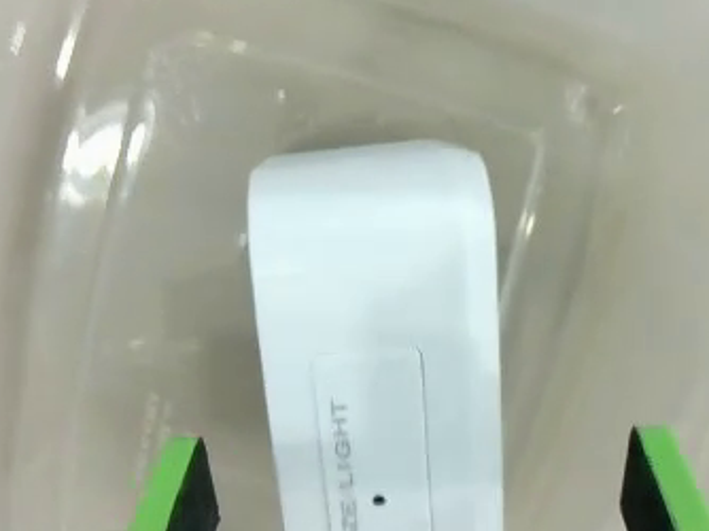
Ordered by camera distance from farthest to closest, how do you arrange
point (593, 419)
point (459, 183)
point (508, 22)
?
1. point (593, 419)
2. point (508, 22)
3. point (459, 183)

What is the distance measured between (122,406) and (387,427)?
0.11 metres

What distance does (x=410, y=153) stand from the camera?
0.15m

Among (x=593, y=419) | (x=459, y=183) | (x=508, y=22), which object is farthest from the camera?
(x=593, y=419)

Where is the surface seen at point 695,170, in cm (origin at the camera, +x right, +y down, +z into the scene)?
(8.8, -2.4, 18.6)

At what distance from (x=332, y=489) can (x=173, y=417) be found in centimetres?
8.8

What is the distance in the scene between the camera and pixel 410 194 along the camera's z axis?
14.1 cm

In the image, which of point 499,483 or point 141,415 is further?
point 141,415

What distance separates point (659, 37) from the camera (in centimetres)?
16.3

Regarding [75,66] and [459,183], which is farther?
[75,66]

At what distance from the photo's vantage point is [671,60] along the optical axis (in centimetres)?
17.4

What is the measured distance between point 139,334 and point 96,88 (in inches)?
2.81

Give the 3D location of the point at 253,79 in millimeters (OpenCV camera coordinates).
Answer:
(-28, -50, 203)

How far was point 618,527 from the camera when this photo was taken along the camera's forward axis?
22.5 centimetres

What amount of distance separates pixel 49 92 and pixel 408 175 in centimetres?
11.6

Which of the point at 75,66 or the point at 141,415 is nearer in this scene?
the point at 75,66

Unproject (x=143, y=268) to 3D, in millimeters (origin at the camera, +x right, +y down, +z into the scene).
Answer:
(-60, 1, 215)

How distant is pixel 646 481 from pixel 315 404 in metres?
0.06

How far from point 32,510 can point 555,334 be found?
17.8 cm

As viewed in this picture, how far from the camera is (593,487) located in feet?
0.74

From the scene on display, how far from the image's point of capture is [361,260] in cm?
14.2

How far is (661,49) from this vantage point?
17.2cm

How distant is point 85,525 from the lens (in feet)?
0.77
